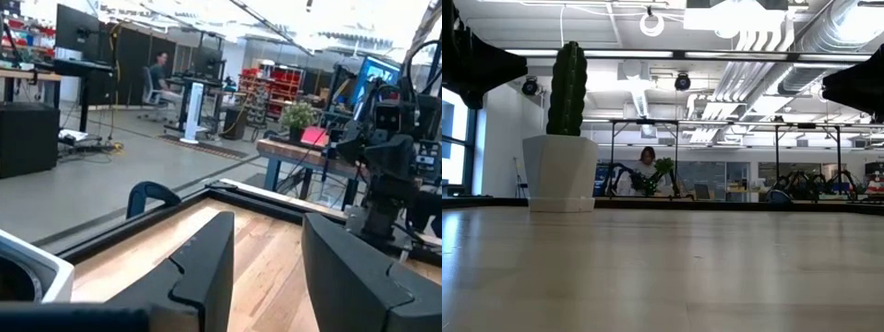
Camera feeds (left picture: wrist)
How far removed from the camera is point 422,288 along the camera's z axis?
6.2 centimetres

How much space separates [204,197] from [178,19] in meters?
4.671

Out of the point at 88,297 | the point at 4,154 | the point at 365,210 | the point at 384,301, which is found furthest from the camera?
the point at 4,154

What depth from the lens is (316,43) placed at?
4.589 meters

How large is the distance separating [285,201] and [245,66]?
4.335 meters

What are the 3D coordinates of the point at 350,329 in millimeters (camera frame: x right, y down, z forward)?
(25, 32, 72)

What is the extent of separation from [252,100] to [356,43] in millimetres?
1412

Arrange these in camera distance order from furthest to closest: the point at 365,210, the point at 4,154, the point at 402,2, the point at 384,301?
the point at 402,2
the point at 4,154
the point at 365,210
the point at 384,301

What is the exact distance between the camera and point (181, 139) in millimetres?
4788

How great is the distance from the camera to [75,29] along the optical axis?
153.99 inches

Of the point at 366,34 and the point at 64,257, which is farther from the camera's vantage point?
the point at 366,34

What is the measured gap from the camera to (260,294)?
46.1 cm

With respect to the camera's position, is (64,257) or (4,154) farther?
(4,154)

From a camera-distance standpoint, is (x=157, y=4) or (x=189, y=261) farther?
(x=157, y=4)

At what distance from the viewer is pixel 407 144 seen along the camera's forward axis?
0.574m

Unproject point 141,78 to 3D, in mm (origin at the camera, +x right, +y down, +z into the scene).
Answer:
(-1027, -1139, 4909)

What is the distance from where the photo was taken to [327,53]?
459.5 centimetres

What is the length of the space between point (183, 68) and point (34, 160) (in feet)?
8.070

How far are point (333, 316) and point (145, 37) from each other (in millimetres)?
5129

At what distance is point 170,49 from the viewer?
4.924 m

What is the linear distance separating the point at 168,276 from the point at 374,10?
4870 millimetres

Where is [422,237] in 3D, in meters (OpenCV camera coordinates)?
(0.399, 0.142, 0.719)

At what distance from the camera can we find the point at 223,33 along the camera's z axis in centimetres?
492.2
